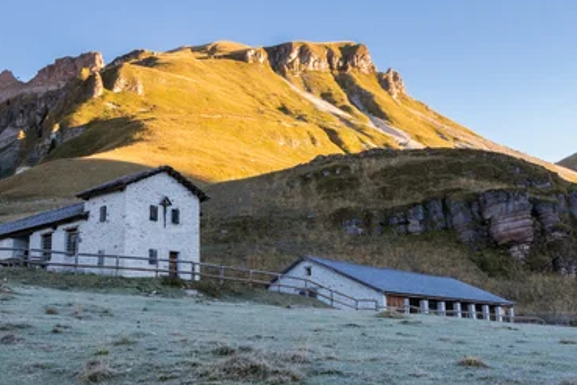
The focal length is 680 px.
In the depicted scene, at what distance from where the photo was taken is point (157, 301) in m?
32.3

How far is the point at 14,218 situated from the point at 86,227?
36.8 metres

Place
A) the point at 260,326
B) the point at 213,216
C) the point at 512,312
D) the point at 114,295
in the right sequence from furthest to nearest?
the point at 213,216
the point at 512,312
the point at 114,295
the point at 260,326

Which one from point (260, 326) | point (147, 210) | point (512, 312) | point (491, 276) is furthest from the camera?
point (491, 276)

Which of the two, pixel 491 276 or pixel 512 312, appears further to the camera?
pixel 491 276

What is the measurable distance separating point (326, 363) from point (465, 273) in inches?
2167

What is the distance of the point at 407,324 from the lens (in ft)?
92.3

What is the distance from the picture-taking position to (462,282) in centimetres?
6020

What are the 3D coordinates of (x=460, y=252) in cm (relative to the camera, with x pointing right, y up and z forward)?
(1805, -631, 7121)

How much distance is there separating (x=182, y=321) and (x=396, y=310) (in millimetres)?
23431

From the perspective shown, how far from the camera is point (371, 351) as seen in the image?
58.4 ft

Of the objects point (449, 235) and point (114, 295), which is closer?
point (114, 295)

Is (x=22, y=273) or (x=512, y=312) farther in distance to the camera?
(x=512, y=312)

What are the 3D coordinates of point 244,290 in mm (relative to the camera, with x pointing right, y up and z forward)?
(-2676, -6000, 42304)

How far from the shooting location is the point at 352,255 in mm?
70053

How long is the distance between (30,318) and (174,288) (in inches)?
668

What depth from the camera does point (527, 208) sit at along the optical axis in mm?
73548

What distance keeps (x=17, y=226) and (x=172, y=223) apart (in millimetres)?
15361

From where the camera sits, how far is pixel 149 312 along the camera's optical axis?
27078 mm

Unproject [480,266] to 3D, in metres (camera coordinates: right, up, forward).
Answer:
(19.64, -7.58, 69.30)

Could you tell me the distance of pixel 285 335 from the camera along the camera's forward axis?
67.9ft

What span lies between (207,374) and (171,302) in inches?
754

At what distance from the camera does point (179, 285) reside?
39109 millimetres
